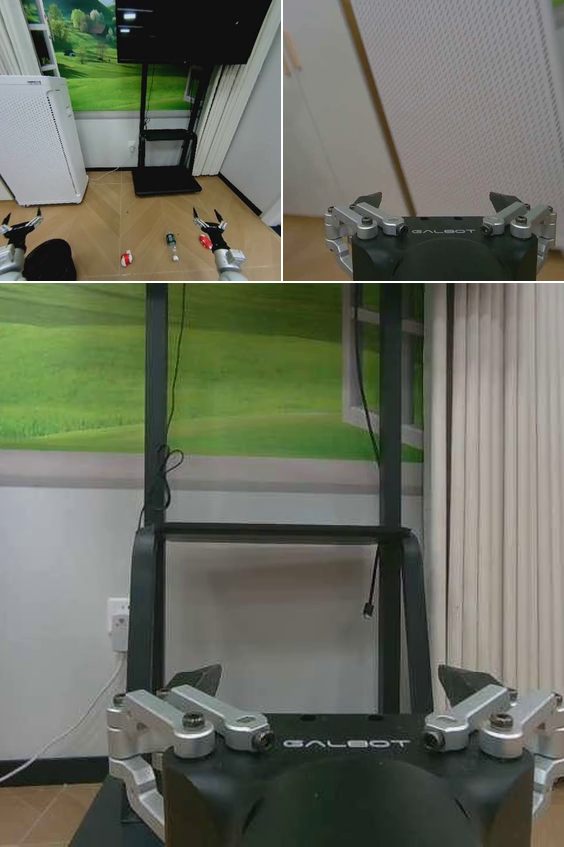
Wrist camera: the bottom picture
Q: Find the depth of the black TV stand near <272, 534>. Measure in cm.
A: Maybe 83.3 cm.
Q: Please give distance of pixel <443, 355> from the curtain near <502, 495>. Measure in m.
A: ~0.345 m
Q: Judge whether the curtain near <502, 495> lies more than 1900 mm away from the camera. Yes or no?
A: No
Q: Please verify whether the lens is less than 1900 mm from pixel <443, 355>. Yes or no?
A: Yes
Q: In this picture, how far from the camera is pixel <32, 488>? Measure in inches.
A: Somewhere near 42.1 in.
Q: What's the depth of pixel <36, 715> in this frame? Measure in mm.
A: The camera is 1075 mm from pixel <36, 715>.
